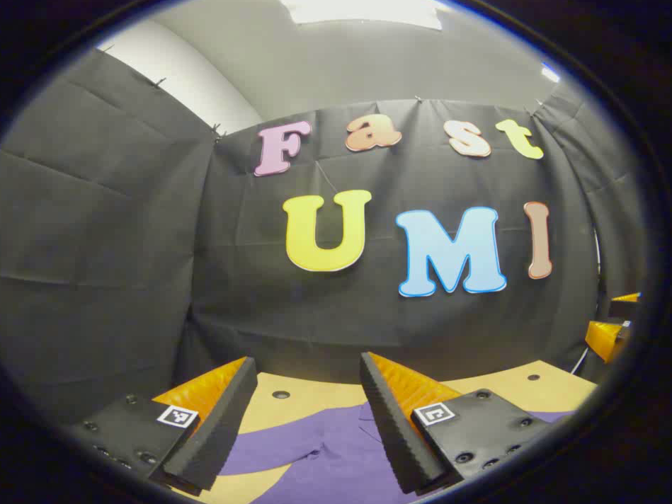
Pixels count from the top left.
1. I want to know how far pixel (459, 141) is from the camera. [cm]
approx. 80.9 cm
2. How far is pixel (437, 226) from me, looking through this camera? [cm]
approx. 76.1 cm
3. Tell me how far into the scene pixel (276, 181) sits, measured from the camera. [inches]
approx. 39.2 in
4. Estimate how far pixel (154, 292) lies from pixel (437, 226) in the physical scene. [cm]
approx. 123.6 cm
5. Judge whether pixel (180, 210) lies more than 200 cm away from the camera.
nope
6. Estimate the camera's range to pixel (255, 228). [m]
approx. 0.959 m
